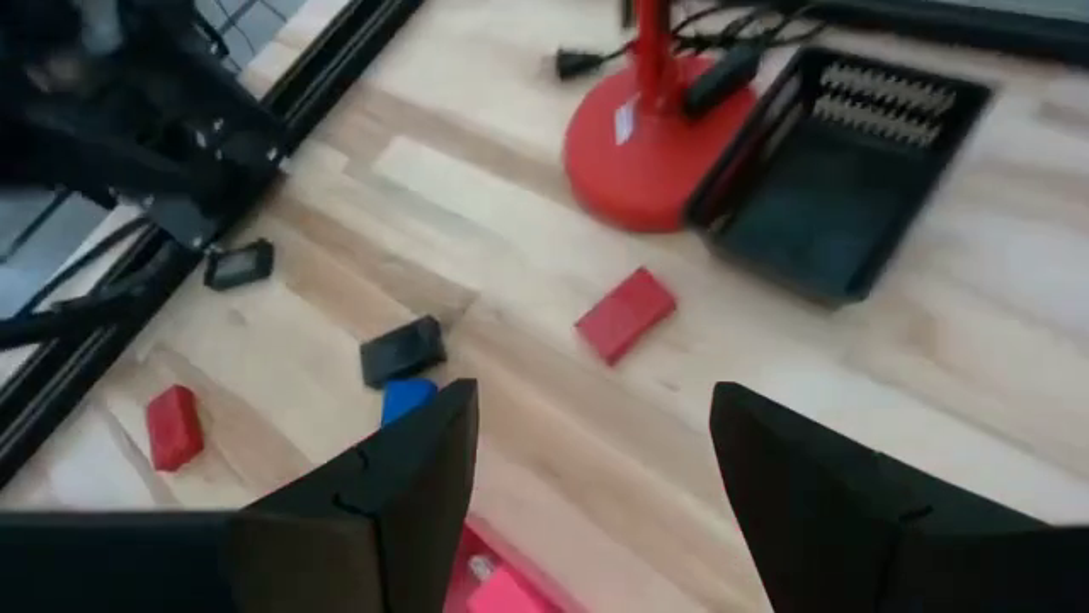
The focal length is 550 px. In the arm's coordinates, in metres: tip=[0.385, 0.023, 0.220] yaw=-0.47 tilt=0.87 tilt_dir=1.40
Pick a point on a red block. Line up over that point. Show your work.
Red block: pixel (625, 315)
Going straight down, the gripper lands at: (702, 519)
Error right in the image ≈ -0.033 m
Error up in the image ≈ 0.123 m
Image right, in the arm's axes = (cos(yaw), sin(yaw)) = (cos(-0.47), sin(-0.47)) = (0.892, -0.453)
Image up, in the arm's axes = (-sin(yaw), cos(yaw)) = (0.453, 0.892)
Move = error right × image right + error up × image up = -0.033 × (0.892, -0.453) + 0.123 × (0.453, 0.892) = (0.026, 0.125) m
New position = tip + move = (0.385, 0.023) + (0.026, 0.125) = (0.411, 0.148) m
Distance to move = √(0.026² + 0.125²) = 0.128 m
Lined up before the move (within 0.02 m)? 0.128 ≥ 0.02, so no
